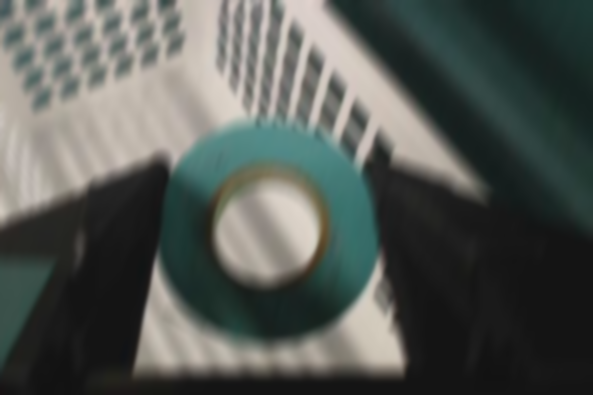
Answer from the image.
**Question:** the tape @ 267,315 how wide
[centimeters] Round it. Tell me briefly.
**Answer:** Just about 5 cm.

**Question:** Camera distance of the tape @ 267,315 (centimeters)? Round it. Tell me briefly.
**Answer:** Looks like 14 cm.

